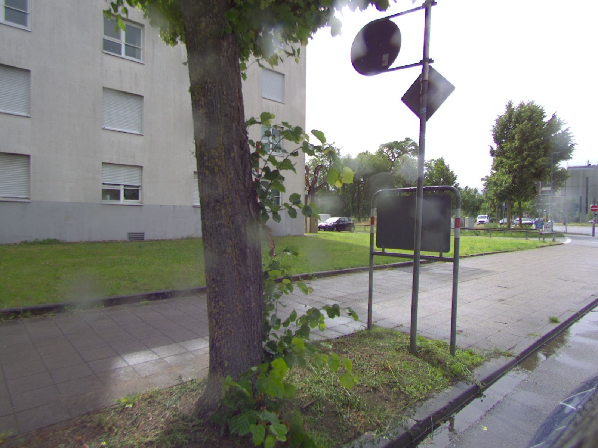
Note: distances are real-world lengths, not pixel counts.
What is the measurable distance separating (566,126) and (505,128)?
4.46m

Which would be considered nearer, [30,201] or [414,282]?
[414,282]

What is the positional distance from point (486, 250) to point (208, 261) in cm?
1114

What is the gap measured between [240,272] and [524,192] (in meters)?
34.9

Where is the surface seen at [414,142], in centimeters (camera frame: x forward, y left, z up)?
(5990, -1813, 1233)

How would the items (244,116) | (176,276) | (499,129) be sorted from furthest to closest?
(499,129), (176,276), (244,116)

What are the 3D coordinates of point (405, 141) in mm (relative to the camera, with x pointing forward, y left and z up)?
(61791, -17287, 13018)

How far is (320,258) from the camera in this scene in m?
10.2

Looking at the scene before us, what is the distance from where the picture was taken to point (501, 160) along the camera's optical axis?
37198 mm

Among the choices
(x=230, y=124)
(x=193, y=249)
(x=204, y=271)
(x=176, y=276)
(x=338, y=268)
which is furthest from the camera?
(x=193, y=249)

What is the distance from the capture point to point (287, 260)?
962cm

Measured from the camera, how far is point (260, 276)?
732 centimetres

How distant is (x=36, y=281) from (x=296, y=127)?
5391 mm

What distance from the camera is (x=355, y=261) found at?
939 centimetres

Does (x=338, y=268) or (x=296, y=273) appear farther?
(x=338, y=268)

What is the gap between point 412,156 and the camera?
175 feet

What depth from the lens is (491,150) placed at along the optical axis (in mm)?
36611

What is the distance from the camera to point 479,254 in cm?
1405

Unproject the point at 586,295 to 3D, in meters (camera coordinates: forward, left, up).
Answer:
(7.45, -5.43, -1.31)

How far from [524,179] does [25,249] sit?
37297 mm

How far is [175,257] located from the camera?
9.51 meters

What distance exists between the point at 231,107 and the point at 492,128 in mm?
39706

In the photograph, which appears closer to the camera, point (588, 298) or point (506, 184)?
point (588, 298)
